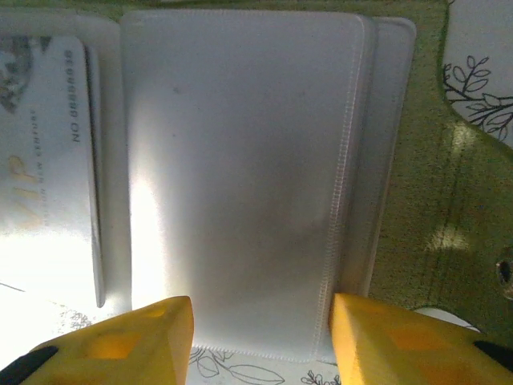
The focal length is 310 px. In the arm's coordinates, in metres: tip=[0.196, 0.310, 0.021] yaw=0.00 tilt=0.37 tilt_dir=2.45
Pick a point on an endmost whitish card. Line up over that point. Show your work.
Endmost whitish card: pixel (49, 226)
Going straight down, the gripper lands at: (262, 311)
Error right in the image ≈ -0.070 m
Error up in the image ≈ 0.023 m
Image right, in the arm's axes = (cos(yaw), sin(yaw)) = (cos(0.00), sin(0.00)) = (1.000, 0.000)
Image up, in the arm's axes = (-sin(yaw), cos(yaw)) = (0.000, 1.000)
Move = error right * image right + error up * image up = -0.070 * (1.000, 0.000) + 0.023 * (0.000, 1.000) = (-0.070, 0.023) m
New position = tip + move = (0.196, 0.310) + (-0.070, 0.023) = (0.126, 0.333) m
Length of the move = sqrt((-0.070)^2 + 0.023^2) = 0.074 m
Already lined up (within 0.02 m)? 0.074 >= 0.02, so no
